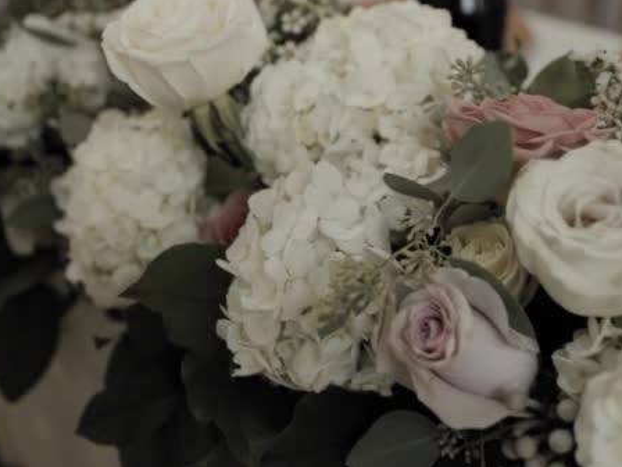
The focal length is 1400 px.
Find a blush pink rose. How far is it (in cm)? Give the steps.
Position in the image: (528, 124)
Edges: (446, 114), (610, 134)
Span in the image = sqrt((610 - 446)**2 + (134 - 114)**2) = 165 px
Real span ~ 8.5 cm
Distance from the camera = focal length * real span / span in the image = 1400 * 8.5 / 165 = 72.1 cm
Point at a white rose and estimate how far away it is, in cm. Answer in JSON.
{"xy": [594, 228], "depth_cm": 63.8}
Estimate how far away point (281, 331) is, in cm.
72.6
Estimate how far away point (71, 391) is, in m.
1.13
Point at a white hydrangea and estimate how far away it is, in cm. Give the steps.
Position in the image: (360, 93)
Edges: (251, 146), (474, 43)
Span in the image = sqrt((474 - 251)**2 + (146 - 43)**2) = 246 px
Real span ~ 14.4 cm
Distance from the camera = focal length * real span / span in the image = 1400 * 14.4 / 246 = 82.0 cm
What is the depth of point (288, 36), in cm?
99.6
